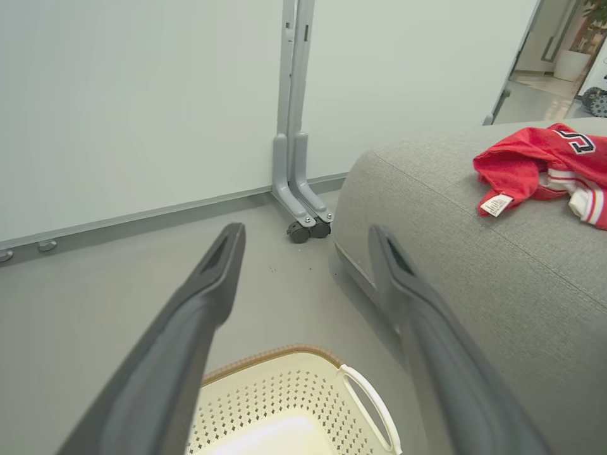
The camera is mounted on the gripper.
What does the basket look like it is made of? Cream-coloured plastic
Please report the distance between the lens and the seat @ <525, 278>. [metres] 0.361
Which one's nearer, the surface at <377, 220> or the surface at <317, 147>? surface at <377, 220>
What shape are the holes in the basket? They are small and round.
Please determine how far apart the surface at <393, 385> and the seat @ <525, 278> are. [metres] 0.311
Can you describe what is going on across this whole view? Two dark gripper fingers reach over a grey floor, with an empty cream basket below them. On the right, a red garment with white trim lies on a grey upholstered piece of furniture. Behind them stand white panels on grey metal legs with black casters, and a plant pot is partly visible in the far corner.
